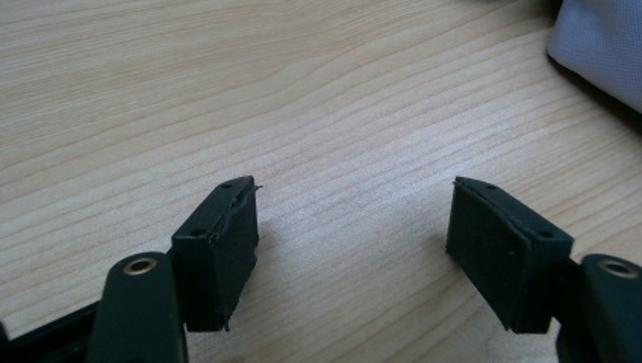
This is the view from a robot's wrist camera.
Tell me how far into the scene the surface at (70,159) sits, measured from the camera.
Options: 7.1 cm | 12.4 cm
12.4 cm
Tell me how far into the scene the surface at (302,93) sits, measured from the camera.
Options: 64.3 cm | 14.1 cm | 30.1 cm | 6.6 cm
14.1 cm
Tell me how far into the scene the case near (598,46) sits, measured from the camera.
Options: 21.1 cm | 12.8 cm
12.8 cm
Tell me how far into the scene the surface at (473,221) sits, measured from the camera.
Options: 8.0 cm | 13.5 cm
8.0 cm
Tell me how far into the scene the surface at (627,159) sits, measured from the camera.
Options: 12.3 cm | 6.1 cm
12.3 cm
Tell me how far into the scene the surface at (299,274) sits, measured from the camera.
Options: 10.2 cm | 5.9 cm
10.2 cm
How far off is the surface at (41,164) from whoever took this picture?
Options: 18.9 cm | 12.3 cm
12.3 cm
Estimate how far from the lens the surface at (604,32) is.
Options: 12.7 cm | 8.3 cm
12.7 cm
